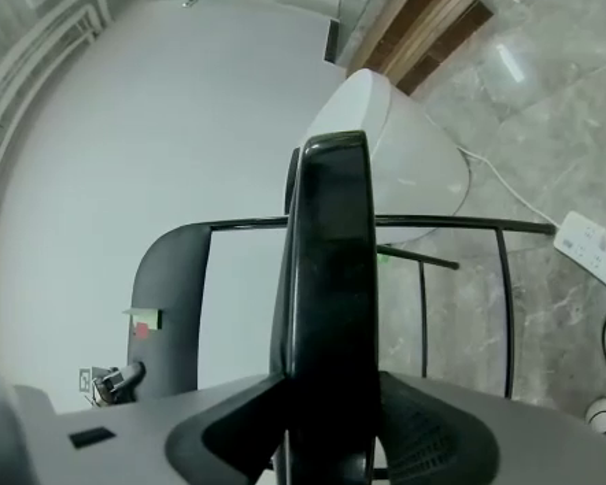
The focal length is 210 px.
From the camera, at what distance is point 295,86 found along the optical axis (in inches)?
50.22

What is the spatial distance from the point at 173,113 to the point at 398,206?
53.96 inches

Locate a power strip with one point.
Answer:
[603, 252]

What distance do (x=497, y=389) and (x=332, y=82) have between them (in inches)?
74.38

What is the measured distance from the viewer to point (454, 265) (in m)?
0.570

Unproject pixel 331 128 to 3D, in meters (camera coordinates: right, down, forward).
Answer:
(0.072, -0.317, 0.542)

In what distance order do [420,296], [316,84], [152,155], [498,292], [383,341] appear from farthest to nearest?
[316,84] > [152,155] > [383,341] > [420,296] > [498,292]

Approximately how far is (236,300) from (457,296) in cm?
91.6

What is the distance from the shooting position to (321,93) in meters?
1.303

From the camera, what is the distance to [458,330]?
1.638 feet

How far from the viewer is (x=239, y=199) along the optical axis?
1.050m

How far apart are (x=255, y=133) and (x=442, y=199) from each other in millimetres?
1036

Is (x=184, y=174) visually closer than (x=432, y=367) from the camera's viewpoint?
No

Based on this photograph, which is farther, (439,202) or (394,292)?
(394,292)

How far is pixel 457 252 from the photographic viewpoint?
570 millimetres

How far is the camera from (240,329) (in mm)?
919

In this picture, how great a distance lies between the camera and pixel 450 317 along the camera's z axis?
0.542m

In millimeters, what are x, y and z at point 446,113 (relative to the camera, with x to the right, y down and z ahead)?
(557, -547, 672)
